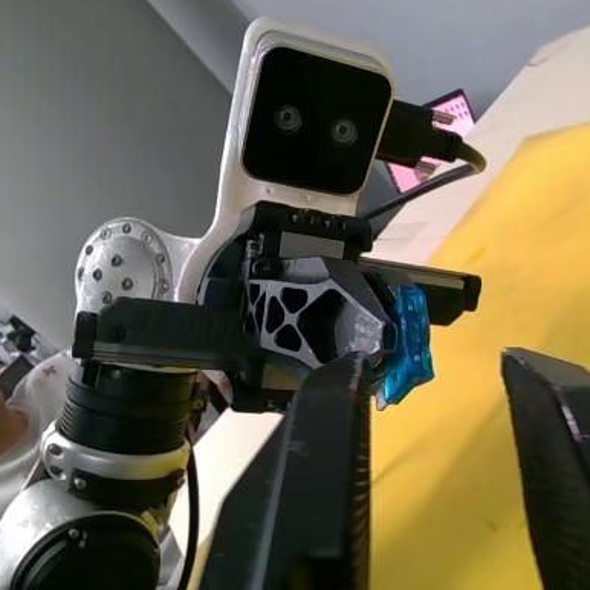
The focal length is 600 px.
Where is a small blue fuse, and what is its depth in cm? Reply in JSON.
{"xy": [407, 347], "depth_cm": 10.6}
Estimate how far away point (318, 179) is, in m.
0.193
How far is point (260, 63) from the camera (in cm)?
17.3
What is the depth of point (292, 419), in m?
0.074
